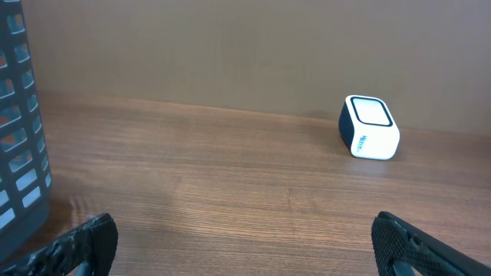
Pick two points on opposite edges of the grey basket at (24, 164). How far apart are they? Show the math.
Real size ≈ 20.6 cm
Edge pixels: (25, 31), (25, 239)
Apparent size = 239 - 31 = 208 px
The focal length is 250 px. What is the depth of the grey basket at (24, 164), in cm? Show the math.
Distance from the camera = focal length * real size / apparent size = 250 * 20.6 / 208 = 24.8 cm
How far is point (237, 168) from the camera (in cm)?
41.2
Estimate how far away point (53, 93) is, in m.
0.584
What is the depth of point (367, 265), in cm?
28.0
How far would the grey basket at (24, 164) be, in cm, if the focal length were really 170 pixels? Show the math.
Distance from the camera = focal length * real size / apparent size = 170 * 20.6 / 208 = 16.8 cm
